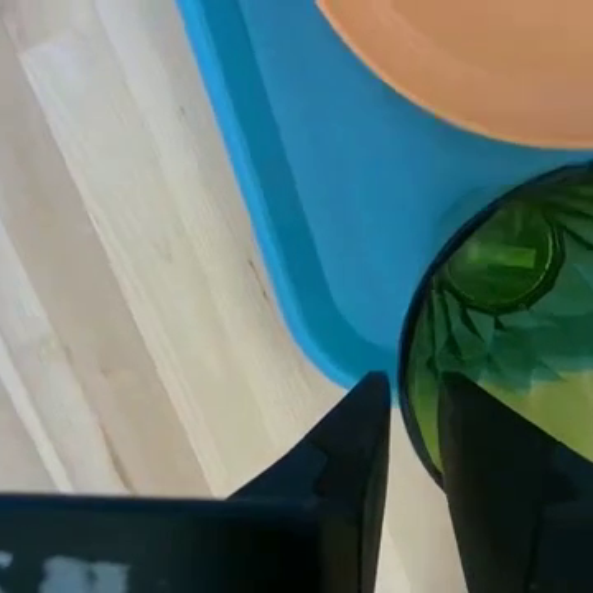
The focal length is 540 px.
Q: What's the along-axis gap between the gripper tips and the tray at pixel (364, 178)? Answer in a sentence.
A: The axial distance from the jaws to the tray at pixel (364, 178) is 17.5 centimetres.
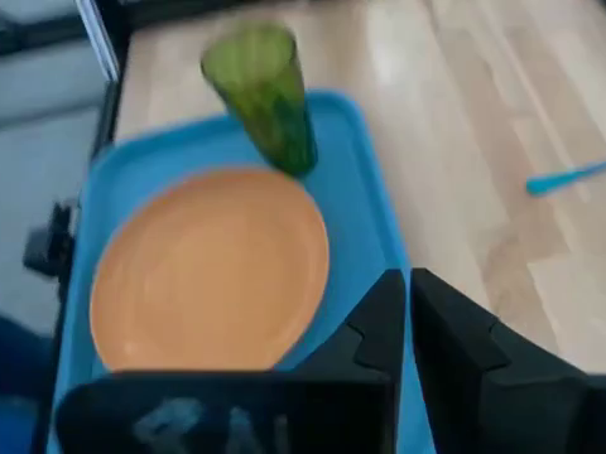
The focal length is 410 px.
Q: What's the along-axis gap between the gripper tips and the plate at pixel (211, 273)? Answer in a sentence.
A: The axial distance from the jaws to the plate at pixel (211, 273) is 29.9 centimetres.
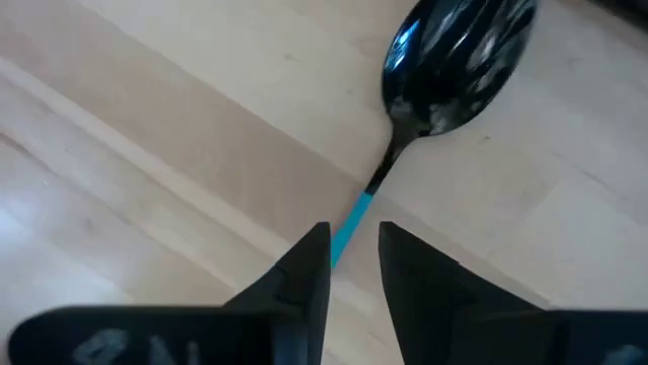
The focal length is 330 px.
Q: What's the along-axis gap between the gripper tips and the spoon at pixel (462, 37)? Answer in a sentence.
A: The axial distance from the jaws to the spoon at pixel (462, 37) is 2.3 centimetres.
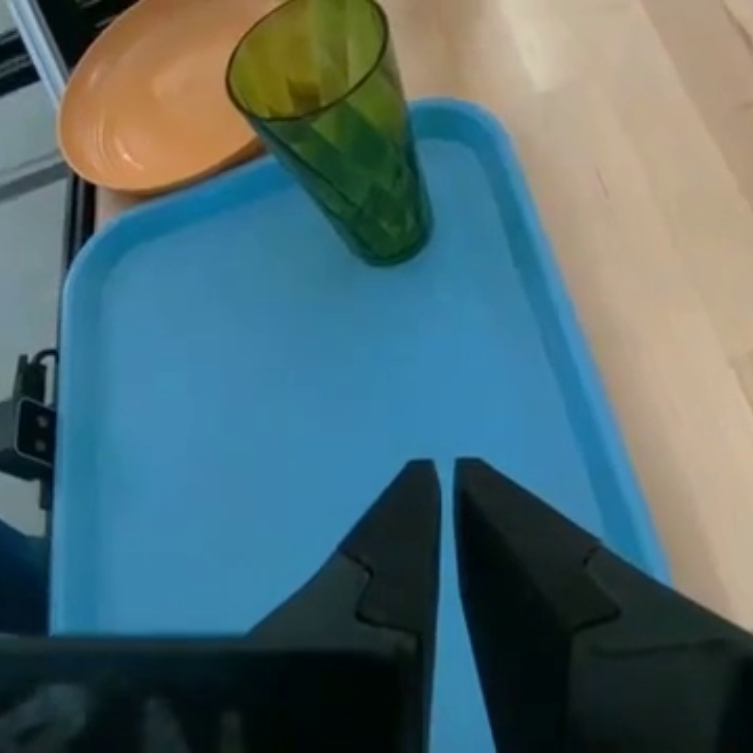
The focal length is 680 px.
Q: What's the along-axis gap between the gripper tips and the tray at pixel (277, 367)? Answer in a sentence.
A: The axial distance from the jaws to the tray at pixel (277, 367) is 34.6 centimetres.
